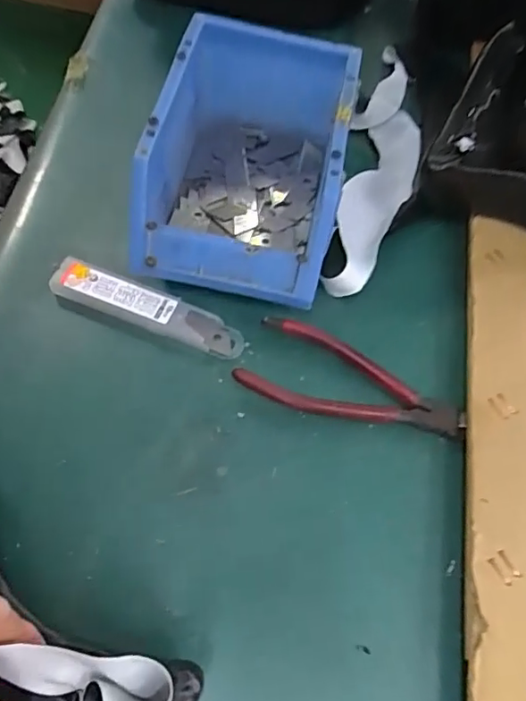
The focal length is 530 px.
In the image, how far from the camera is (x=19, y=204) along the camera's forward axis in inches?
15.09

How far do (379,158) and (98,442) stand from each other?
1.002 ft

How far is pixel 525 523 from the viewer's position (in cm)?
28.9

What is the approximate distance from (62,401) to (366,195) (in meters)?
0.262

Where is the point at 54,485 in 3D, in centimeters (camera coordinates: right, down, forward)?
(-11.9, 7.7, 30.1)

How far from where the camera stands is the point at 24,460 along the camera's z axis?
1.013ft

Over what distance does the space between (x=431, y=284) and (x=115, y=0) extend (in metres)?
0.386

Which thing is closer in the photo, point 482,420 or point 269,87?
point 482,420

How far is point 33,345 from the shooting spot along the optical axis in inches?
13.54

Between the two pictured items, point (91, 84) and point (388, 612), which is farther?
point (91, 84)

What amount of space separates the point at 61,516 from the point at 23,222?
0.208m

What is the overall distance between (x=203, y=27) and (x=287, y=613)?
37.4 centimetres

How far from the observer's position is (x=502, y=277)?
0.376 m

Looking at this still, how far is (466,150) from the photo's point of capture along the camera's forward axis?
35.8 cm

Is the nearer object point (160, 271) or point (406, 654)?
point (406, 654)

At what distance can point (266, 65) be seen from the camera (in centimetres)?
39.6

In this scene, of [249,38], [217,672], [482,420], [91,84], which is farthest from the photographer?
[91,84]

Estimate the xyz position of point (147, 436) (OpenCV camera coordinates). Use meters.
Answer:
(-0.069, 0.052, 0.317)

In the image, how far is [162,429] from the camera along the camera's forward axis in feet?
1.043

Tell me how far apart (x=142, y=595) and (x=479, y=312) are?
0.276 meters

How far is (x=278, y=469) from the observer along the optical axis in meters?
0.309

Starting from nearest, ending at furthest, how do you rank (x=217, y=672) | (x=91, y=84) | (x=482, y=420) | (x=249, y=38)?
(x=217, y=672) < (x=482, y=420) < (x=249, y=38) < (x=91, y=84)

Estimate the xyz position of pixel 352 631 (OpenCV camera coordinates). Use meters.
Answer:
(0.047, 0.148, 0.270)
